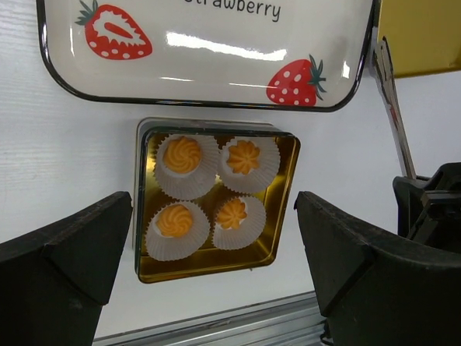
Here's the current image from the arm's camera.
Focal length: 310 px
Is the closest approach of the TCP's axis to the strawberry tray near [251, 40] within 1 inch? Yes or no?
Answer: no
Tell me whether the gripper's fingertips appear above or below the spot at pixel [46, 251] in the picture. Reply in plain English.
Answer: The gripper's fingertips appear above the spot at pixel [46, 251] in the picture.
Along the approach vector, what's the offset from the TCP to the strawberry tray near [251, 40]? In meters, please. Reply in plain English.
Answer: Along the tool axis, the strawberry tray near [251, 40] sits beyond the tool tip by 0.228 meters.
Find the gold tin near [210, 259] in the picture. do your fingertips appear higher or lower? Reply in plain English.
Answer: The fingertips are higher in the picture.
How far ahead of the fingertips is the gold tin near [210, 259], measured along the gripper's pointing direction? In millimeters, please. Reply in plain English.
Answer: For the fingertips to be even with the gold tin near [210, 259], the arm must advance 60 millimeters.
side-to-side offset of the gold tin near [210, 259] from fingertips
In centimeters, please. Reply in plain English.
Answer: The left/right gap between the gripper fingers and the gold tin near [210, 259] measures 1.2 centimeters to the left.
